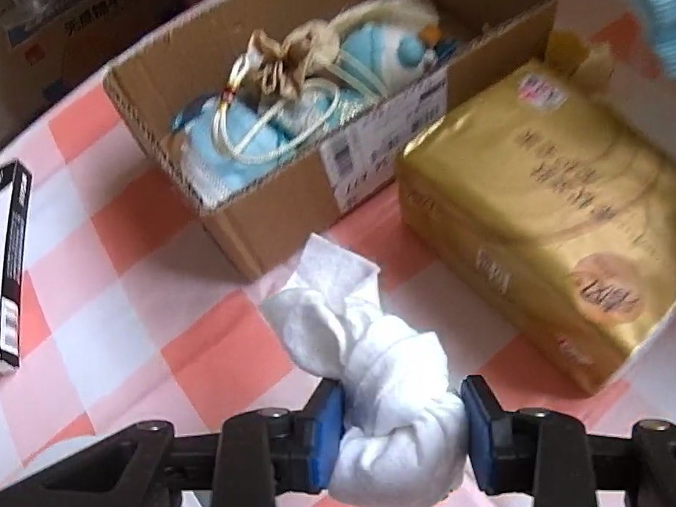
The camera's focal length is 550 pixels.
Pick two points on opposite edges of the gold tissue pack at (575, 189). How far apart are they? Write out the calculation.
Physical size ≈ 10.6 cm
Edge pixels: (481, 295), (631, 127)
Size in pixels = √((631 - 481)² + (295 - 127)²) = 225 px
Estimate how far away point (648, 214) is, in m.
0.215
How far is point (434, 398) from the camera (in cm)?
13.6
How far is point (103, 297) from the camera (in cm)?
28.4
